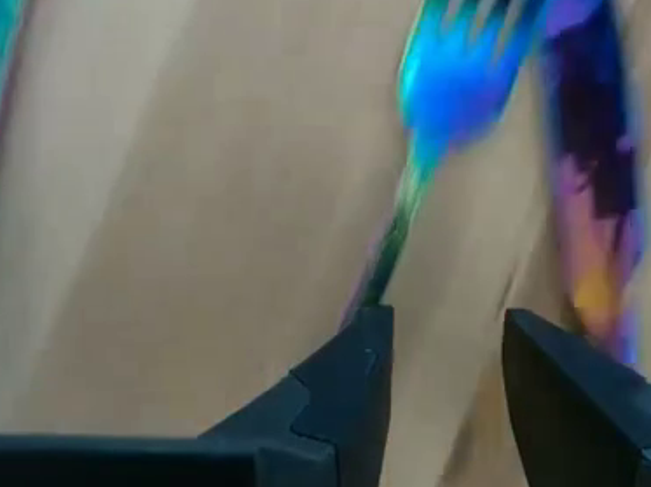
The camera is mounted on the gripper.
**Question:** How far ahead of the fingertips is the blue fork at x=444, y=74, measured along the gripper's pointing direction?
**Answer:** 0.025 m

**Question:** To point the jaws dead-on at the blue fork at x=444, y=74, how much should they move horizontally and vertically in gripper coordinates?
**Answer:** 0.001 m left, then 0.047 m up

